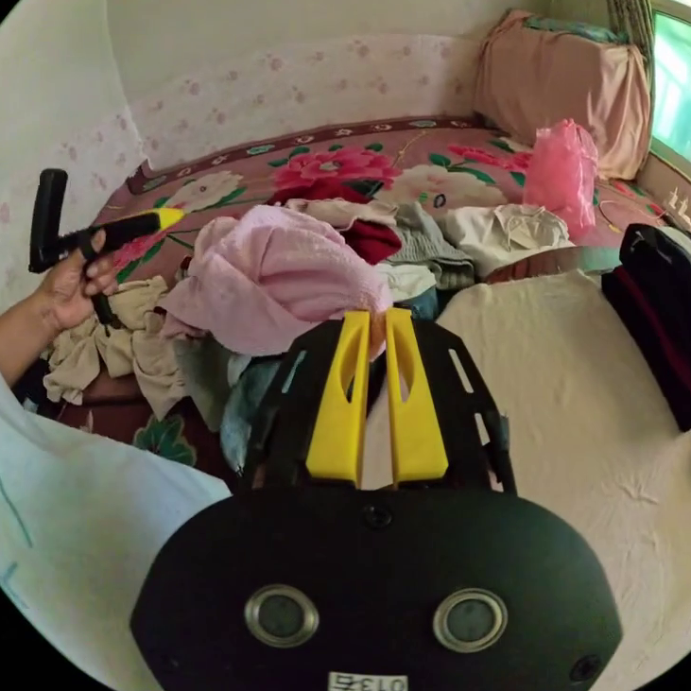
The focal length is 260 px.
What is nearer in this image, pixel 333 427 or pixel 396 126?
pixel 333 427

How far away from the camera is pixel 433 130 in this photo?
3.334ft

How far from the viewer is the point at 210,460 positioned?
1.129 ft

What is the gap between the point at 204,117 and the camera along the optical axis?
1031 millimetres

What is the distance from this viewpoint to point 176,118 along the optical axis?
98.7cm

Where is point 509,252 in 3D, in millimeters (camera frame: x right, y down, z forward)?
(315, -173, 423)

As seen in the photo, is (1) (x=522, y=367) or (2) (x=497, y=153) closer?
(1) (x=522, y=367)

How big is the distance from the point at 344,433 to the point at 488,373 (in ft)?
0.867

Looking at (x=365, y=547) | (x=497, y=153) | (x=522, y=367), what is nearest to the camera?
(x=365, y=547)

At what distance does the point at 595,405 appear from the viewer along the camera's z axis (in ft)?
0.752

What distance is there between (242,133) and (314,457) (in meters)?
1.766

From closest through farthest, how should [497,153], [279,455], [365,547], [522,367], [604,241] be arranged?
1. [365,547]
2. [279,455]
3. [522,367]
4. [604,241]
5. [497,153]

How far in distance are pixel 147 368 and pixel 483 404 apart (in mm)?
499

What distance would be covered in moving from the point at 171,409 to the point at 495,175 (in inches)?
43.88

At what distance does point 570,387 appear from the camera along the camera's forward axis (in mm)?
249

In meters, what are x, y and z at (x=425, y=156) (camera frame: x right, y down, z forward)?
(0.301, -0.730, 0.825)

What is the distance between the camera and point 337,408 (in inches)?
3.03

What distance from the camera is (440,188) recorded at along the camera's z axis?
667mm

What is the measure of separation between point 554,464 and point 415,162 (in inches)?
39.18

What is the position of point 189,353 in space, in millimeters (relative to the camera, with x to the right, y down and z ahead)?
(-242, 17, 375)

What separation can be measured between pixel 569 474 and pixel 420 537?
29.5 cm

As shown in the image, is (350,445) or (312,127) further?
(312,127)

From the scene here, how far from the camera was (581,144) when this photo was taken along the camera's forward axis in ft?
1.113
